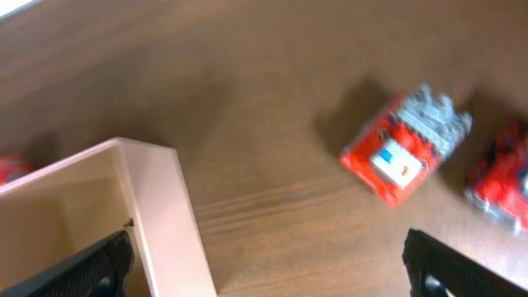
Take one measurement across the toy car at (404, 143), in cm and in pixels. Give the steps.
Actual size ~ 10.1 cm
Edges: (365, 183), (449, 99)
Size in the image = sqrt((449 - 365)**2 + (183 - 99)**2) = 119 px
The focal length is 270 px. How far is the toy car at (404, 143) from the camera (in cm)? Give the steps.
Depth = focal length * actual size / size in the image = 270 * 10.1 / 119 = 22.9 cm
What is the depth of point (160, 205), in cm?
26.4
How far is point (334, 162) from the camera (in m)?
0.30
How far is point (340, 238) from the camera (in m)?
0.29
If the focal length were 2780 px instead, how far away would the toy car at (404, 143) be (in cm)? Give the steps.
Depth = focal length * actual size / size in the image = 2780 * 10.1 / 119 = 235.9 cm
